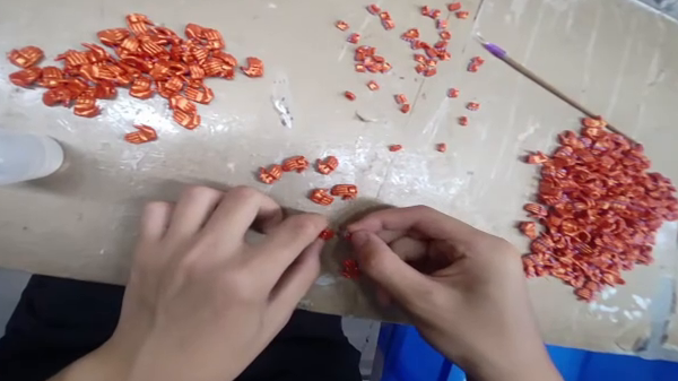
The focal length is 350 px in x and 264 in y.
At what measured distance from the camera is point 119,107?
188 mm

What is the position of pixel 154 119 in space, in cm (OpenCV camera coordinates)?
(-11.4, -5.8, 19.7)

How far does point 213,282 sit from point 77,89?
0.519 feet

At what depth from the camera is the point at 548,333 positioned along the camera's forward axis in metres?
0.367

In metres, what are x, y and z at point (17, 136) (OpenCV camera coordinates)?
(-0.164, -0.035, 0.153)

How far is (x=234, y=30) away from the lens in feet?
0.666

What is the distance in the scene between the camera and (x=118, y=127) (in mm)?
188

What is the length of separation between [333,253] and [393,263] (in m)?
0.055

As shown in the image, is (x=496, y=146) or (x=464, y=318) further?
(x=496, y=146)

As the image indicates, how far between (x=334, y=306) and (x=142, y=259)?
0.144m

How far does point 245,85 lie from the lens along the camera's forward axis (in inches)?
8.41

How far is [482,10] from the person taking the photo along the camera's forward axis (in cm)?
27.0

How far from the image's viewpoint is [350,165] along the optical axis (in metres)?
0.252

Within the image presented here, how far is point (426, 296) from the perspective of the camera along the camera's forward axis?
0.710ft

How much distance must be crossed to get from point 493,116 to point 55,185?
0.314 m

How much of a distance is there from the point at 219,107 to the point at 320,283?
0.174m

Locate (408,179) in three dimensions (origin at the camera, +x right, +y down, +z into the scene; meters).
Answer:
(0.049, -0.012, 0.275)

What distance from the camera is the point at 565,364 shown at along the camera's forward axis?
74.9 cm

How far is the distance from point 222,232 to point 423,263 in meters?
0.144
